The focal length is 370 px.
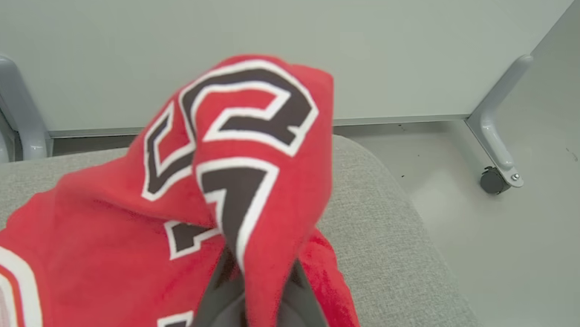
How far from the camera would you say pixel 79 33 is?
527mm

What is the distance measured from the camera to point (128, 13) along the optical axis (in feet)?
1.739

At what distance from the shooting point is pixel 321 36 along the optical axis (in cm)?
67.1

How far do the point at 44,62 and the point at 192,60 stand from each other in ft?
0.763

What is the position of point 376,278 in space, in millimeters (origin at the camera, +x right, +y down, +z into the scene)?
(64, 85, 272)

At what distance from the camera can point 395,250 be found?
296mm

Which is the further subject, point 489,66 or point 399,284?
point 489,66

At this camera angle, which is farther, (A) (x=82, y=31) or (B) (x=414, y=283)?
(A) (x=82, y=31)

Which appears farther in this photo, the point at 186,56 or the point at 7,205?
the point at 186,56

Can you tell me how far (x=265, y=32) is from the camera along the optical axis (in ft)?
2.061

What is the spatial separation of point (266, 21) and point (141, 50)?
0.678ft

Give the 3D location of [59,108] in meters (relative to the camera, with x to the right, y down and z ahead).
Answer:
(-0.407, -0.100, 0.610)

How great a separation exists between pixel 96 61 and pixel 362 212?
19.40 inches

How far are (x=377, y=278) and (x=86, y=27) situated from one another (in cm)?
52.7

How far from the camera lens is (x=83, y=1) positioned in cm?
49.7

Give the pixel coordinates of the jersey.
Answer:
(105, 256)

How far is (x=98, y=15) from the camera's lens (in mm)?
519

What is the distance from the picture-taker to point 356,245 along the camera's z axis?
288 millimetres
